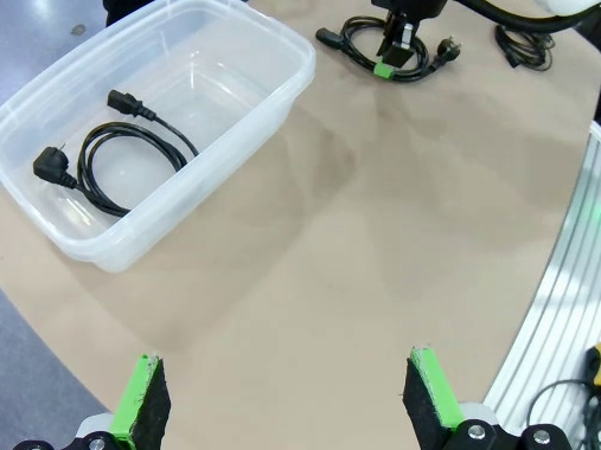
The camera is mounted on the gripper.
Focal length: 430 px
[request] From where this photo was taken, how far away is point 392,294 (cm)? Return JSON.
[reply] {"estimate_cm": 46.4}
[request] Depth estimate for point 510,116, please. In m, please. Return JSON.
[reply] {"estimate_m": 0.634}
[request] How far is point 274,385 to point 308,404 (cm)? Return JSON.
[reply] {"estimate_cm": 3.9}
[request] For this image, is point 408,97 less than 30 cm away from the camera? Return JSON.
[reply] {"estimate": false}
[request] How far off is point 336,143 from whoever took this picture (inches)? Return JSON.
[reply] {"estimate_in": 21.2}
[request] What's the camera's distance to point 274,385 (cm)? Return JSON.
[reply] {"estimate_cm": 40.0}
